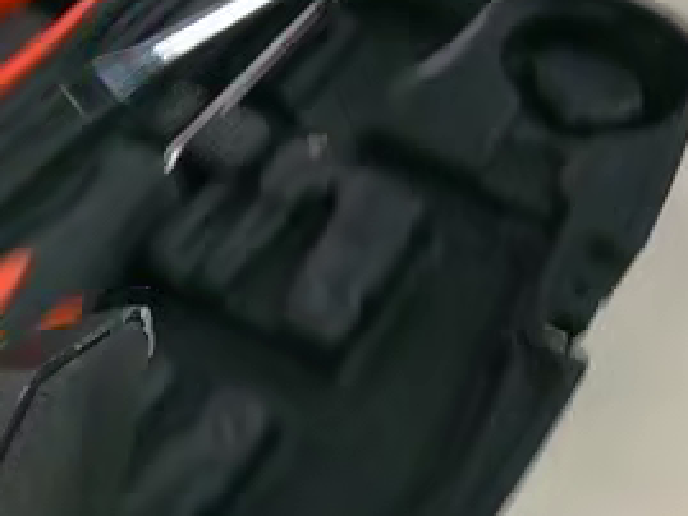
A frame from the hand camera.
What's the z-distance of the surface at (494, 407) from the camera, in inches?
8.6 inches
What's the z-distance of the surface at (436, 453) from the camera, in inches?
8.9 inches
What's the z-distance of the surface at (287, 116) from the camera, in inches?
11.5 inches
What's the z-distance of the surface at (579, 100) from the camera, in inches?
11.8 inches
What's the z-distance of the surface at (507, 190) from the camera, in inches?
11.0 inches
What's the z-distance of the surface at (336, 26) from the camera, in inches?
12.6 inches
